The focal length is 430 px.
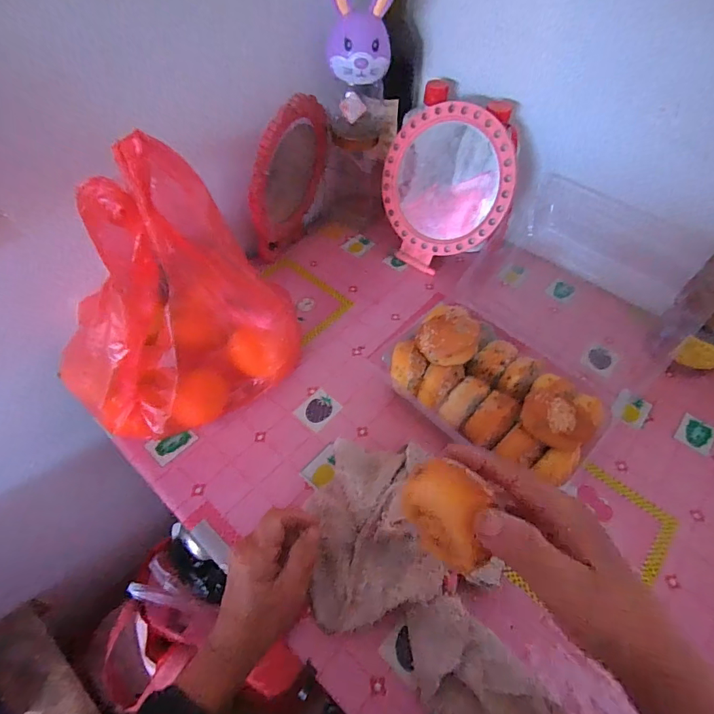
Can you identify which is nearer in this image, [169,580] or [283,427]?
[283,427]

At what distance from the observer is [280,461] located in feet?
1.413

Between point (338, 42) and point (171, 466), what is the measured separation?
0.501 meters

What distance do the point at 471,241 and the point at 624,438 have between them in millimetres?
293

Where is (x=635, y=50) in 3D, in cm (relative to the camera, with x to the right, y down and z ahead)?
(29.0, -31.9, 45.8)

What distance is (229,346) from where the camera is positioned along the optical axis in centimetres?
41.8

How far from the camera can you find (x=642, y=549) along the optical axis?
39.3cm

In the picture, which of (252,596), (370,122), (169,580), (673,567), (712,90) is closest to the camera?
(252,596)

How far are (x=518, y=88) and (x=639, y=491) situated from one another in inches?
19.24

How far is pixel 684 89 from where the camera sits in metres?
0.442

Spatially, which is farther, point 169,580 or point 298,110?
point 169,580

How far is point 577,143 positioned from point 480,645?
550 mm

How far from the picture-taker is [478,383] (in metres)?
0.435

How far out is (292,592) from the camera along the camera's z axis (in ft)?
1.025

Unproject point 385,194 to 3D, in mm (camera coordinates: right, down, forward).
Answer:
(40, -226, 604)

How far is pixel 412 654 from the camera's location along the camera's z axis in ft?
1.067

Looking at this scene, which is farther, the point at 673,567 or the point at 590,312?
the point at 590,312

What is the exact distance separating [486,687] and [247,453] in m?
0.283

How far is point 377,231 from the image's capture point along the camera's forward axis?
668 mm

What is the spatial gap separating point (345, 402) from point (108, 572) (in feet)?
2.160

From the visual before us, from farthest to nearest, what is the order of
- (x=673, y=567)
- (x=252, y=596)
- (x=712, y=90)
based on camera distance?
(x=712, y=90)
(x=673, y=567)
(x=252, y=596)

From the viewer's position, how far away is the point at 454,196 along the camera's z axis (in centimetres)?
56.2

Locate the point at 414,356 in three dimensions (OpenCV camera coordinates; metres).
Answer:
(0.060, 0.000, 0.448)
